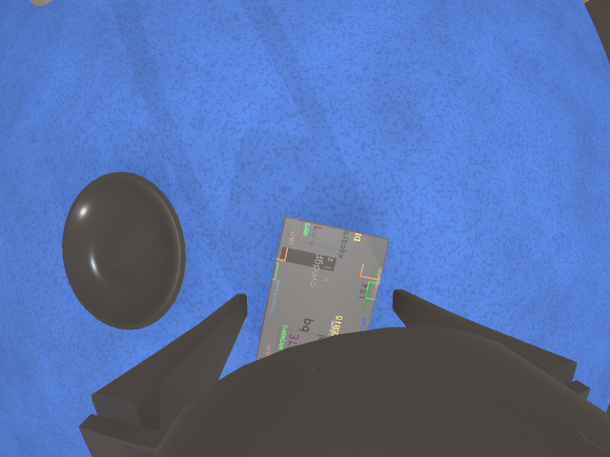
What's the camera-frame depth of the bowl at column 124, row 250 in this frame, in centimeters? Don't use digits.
seventeen centimetres
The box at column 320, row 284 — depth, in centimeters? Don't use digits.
fourteen centimetres
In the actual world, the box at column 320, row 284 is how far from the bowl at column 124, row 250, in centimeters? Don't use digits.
thirteen centimetres
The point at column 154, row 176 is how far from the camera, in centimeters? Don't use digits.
seventeen centimetres
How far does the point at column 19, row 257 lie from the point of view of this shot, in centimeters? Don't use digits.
seventeen centimetres
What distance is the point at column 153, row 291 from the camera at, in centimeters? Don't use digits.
sixteen centimetres
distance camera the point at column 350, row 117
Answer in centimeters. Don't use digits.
seventeen centimetres
